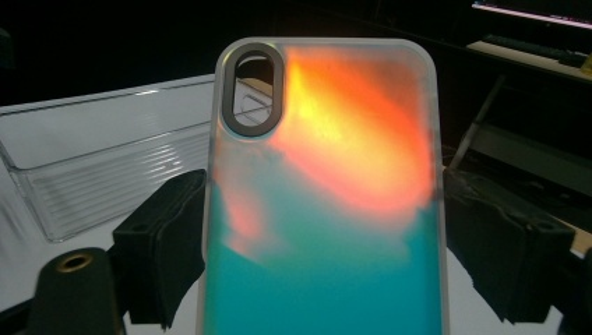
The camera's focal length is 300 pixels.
Input: The orange glow at (x=360, y=144) width in metres? Use a full sentence.
Output: The orange glow at (x=360, y=144) measures 0.043 meters across.
Input: Quick one: depth of the orange glow at (x=360, y=144) in metres? Use a full sentence.
Output: In camera coordinates, the orange glow at (x=360, y=144) has a depth of 0.088 meters.
